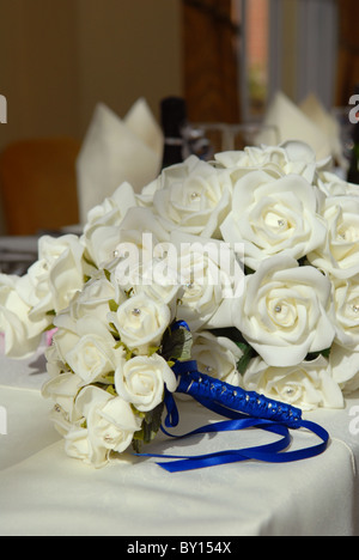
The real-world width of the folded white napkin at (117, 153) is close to 10.2 cm.
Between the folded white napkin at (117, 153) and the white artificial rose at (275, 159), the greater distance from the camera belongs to the folded white napkin.
